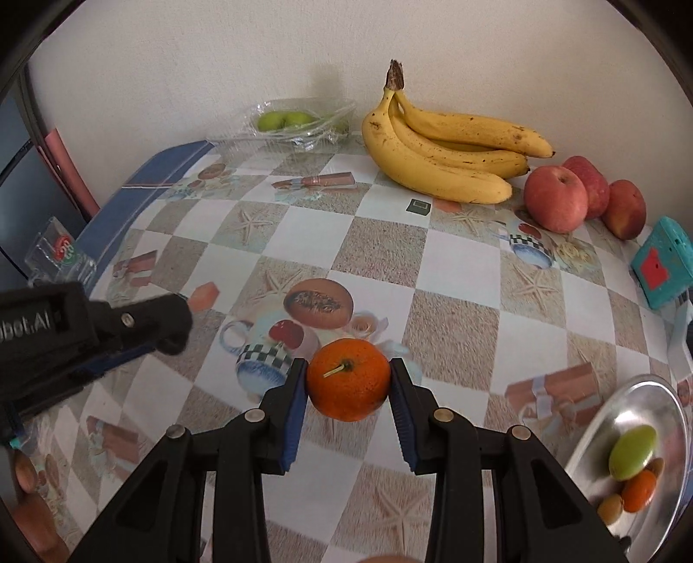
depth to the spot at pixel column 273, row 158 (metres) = 0.316
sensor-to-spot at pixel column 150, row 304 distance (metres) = 0.087
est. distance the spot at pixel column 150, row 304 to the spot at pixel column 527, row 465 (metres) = 0.143
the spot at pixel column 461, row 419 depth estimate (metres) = 0.075
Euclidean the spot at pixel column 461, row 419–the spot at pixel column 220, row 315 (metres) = 0.184
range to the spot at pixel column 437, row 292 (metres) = 0.183
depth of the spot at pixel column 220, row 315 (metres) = 0.194
